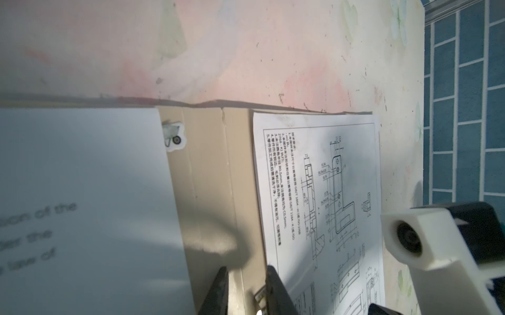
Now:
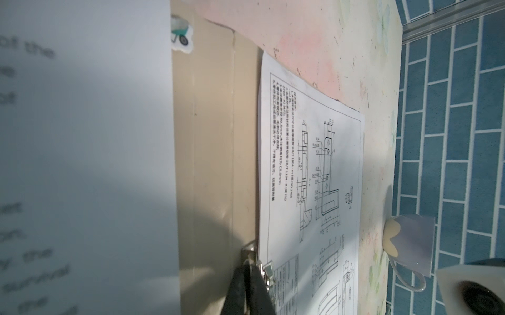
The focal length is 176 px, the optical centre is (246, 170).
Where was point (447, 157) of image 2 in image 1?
[487, 146]
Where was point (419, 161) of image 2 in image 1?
[453, 152]
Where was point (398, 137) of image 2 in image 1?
[427, 127]
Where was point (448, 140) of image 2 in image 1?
[486, 127]
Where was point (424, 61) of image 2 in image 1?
[453, 41]
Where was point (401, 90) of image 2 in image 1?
[427, 76]
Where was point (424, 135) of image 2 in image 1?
[457, 123]
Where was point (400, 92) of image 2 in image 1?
[426, 78]
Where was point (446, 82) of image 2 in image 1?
[481, 62]
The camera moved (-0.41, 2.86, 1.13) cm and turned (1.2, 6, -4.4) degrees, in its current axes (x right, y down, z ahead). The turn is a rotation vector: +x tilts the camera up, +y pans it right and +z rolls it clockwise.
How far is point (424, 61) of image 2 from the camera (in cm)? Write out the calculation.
Match in image 1: (453, 41)
Lens distortion: small, but non-square pixels can throw off triangulation
Depth by eye ≈ 46.8 cm
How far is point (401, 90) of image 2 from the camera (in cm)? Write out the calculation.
Match in image 1: (427, 76)
Lens distortion: small, but non-square pixels can throw off triangulation
Depth by eye ≈ 50.2 cm
